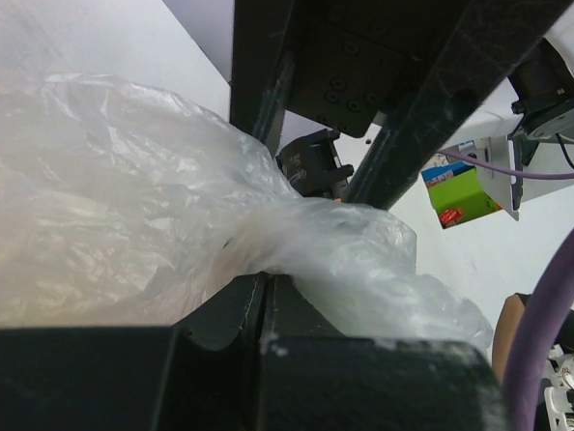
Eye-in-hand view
What's the camera depth reading for the surface at (220, 12)? I need it in inches. Around 24.1 inches
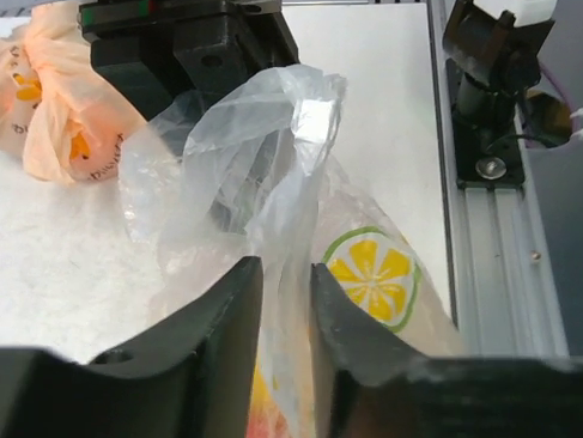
What's the camera depth reading for the surface at (408, 304)? I need it in inches. Around 9.9 inches
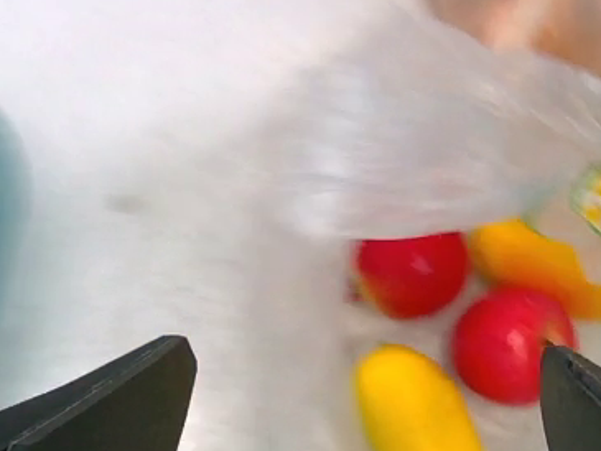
What's the camera depth reading for the surface at (40, 274)? I need it in inches. Around 16.0 inches
